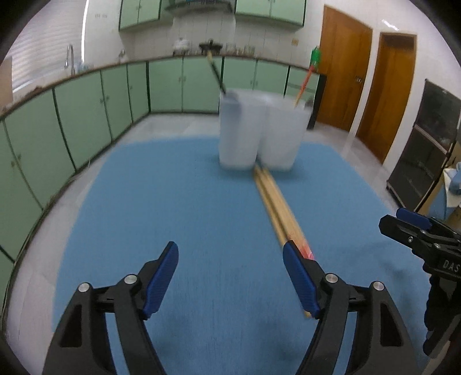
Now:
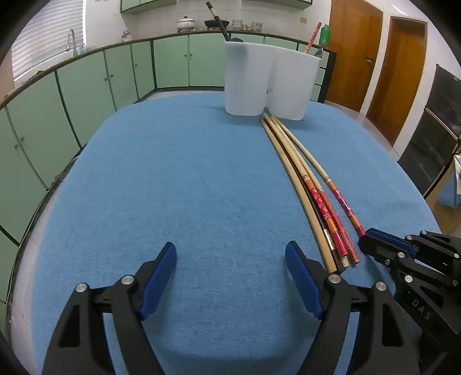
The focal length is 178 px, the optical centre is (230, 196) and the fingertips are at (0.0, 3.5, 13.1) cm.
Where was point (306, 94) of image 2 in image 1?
[295, 144]
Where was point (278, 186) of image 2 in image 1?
[265, 244]
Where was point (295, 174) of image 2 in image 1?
[282, 233]
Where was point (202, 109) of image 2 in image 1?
[196, 159]
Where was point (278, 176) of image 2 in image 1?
[265, 233]
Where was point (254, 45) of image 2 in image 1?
[247, 104]
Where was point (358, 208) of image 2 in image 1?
[337, 256]
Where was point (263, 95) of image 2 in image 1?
[255, 148]
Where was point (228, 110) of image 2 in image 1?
[222, 159]
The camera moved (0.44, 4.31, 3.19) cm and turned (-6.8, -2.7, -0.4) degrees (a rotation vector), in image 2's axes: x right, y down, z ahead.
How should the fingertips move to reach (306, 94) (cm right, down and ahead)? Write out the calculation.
Match in image 1: (295, 144)
Lens distortion: too large to triangulate
Estimated depth ≈ 23.0 cm
Right of the camera ≈ 12.1 cm
Down from the camera ≈ -16.2 cm
From the fingertips = (right, down, depth) − fingertips = (12.1, -16.2, 23.0) − (0.0, 3.5, 13.1) = (12.1, -19.7, 9.9) cm
If I closed now, would that point be between the fingertips? no
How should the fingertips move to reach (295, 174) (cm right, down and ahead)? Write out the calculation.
Match in image 1: (282, 233)
Lens distortion: too large to triangulate
Estimated depth ≈ 17.0 cm
Right of the camera ≈ 6.6 cm
Down from the camera ≈ -2.2 cm
From the fingertips = (right, down, depth) − fingertips = (6.6, -2.2, 17.0) − (0.0, 3.5, 13.1) = (6.6, -5.7, 3.9) cm
If I closed now, would that point be between the fingertips? no
